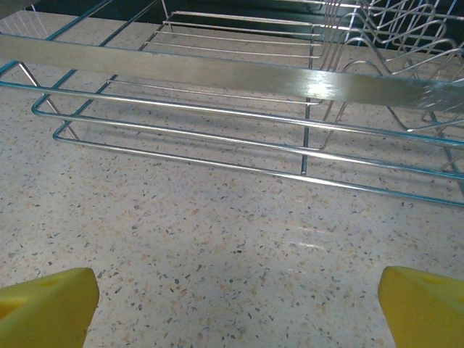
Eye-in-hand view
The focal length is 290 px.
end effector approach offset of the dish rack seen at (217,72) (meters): 0.091
